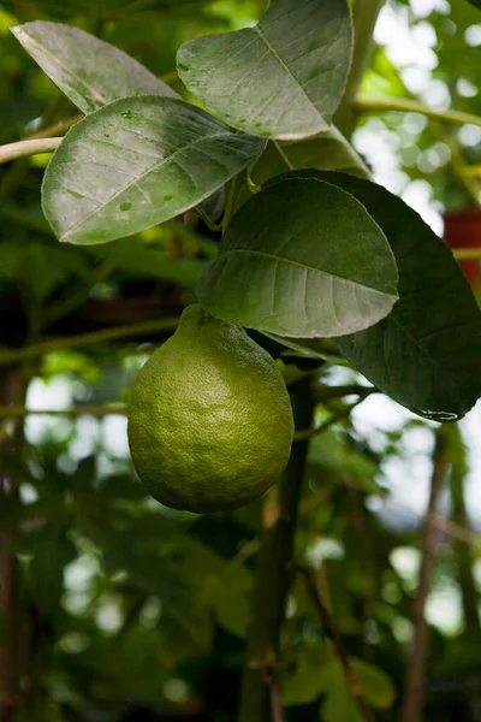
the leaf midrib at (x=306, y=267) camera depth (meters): 0.538
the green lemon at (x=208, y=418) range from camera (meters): 0.589
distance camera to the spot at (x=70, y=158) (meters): 0.515
